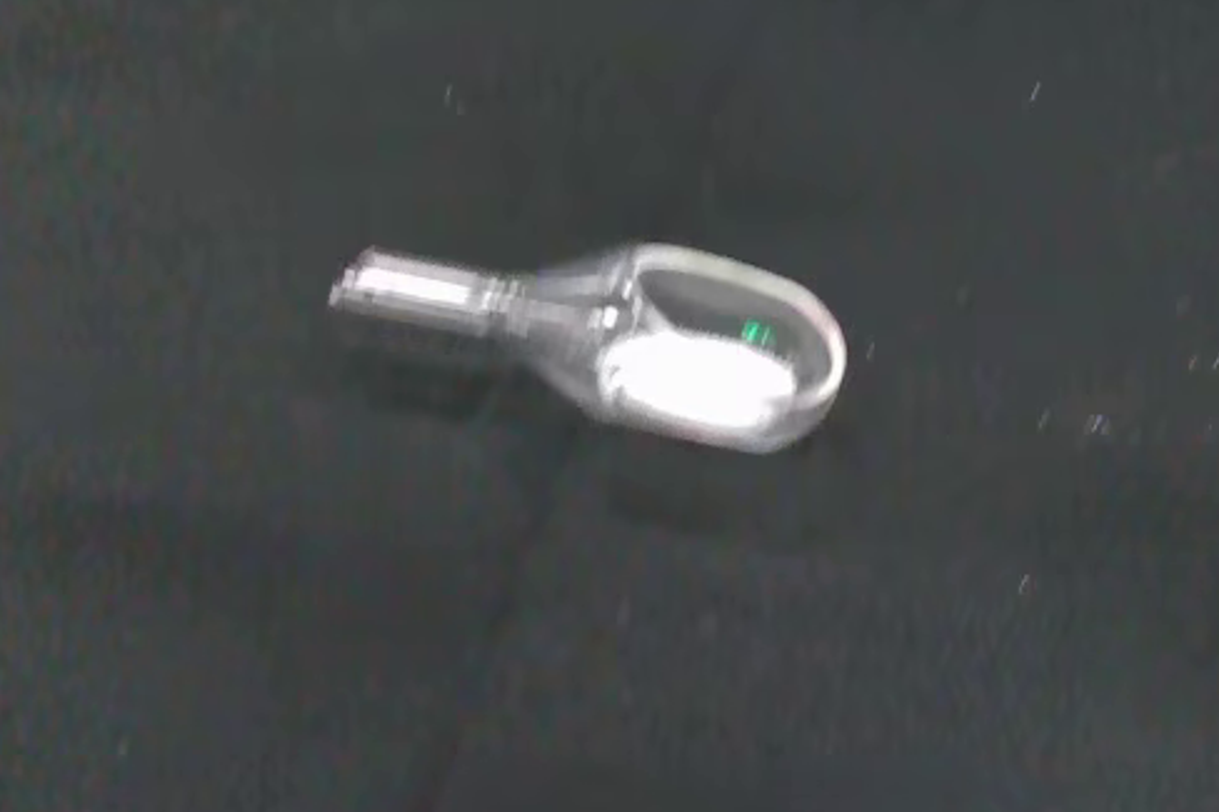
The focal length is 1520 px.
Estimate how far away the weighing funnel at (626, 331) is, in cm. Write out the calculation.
Actual span ≈ 11.0 cm
Opposite edges: (344, 272), (842, 377)
Span in the image = √((842 − 344)² + (377 − 272)²) = 509 px
Distance from the camera = focal length × actual span ÷ span in the image = 1520 × 11.0 ÷ 509 = 32.8 cm
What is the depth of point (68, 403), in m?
0.308
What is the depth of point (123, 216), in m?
0.354
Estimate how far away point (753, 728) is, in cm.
26.6
